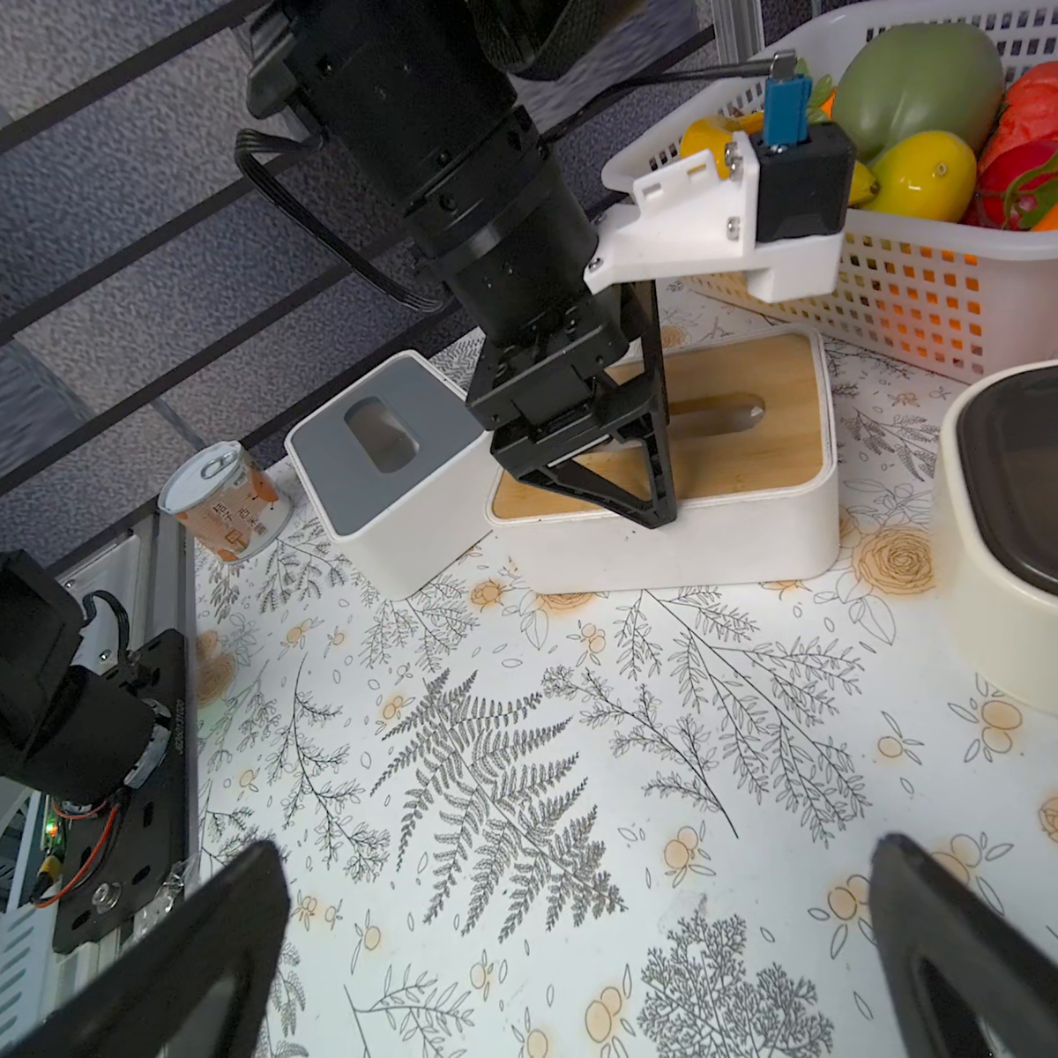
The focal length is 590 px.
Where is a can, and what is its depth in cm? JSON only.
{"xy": [219, 494], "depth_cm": 46.8}
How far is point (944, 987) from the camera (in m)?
0.073
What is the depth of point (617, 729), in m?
0.283
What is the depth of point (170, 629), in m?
0.459
